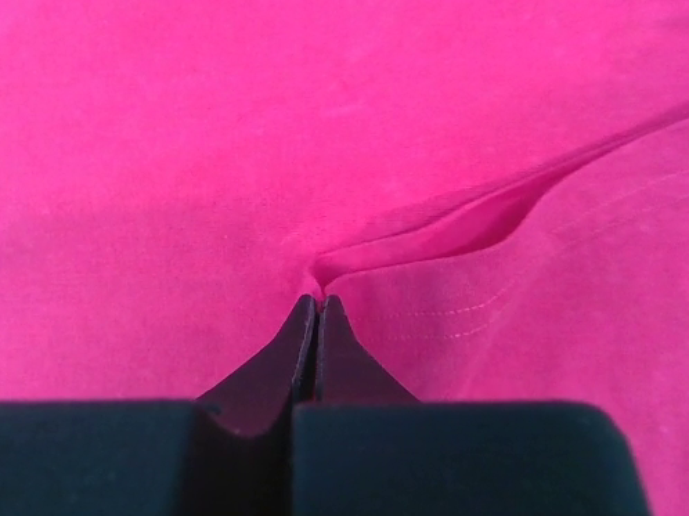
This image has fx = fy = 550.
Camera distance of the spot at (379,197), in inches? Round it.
roughly 7 in

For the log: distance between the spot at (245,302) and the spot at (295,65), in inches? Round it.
roughly 3 in

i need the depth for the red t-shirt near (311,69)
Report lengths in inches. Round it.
roughly 7 in

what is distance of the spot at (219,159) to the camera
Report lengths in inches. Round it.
roughly 7 in

